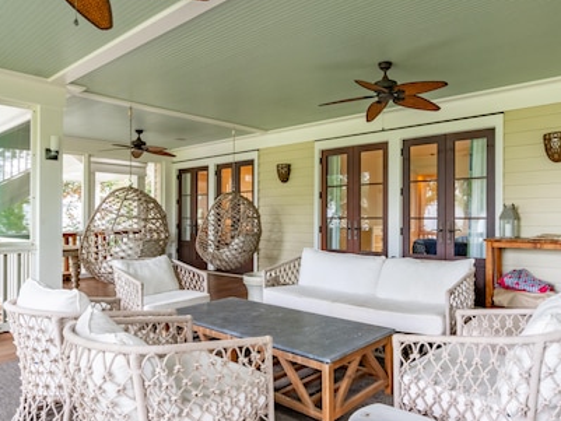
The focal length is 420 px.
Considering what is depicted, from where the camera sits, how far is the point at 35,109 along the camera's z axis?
510 centimetres

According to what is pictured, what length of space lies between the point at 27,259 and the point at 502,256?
5.56 m

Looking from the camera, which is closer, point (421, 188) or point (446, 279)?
point (446, 279)

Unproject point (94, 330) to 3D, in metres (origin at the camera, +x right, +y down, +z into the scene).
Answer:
(-0.76, 0.50, 1.85)

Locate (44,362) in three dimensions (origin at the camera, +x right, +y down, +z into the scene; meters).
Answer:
(-1.24, 0.81, 2.38)

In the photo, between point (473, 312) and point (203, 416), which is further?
point (473, 312)

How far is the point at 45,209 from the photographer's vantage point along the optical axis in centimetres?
503

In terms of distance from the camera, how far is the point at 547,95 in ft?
15.4

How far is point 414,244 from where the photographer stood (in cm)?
586

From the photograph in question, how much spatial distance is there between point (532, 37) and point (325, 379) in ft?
11.0

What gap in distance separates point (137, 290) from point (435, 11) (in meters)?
3.53

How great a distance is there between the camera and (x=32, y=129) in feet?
16.6

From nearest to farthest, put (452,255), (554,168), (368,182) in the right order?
1. (554,168)
2. (452,255)
3. (368,182)

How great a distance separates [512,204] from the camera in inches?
193

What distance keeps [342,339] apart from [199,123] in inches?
222

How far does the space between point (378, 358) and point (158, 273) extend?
2.55m

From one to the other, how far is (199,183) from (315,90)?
16.2 ft

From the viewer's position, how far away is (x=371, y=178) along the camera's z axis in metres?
6.48

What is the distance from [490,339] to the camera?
170 centimetres

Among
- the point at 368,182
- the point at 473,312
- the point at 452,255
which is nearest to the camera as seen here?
the point at 473,312

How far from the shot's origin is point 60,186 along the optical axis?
515cm

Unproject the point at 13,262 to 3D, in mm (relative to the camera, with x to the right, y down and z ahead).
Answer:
(-2919, 580, 5036)

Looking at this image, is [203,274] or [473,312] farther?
[203,274]
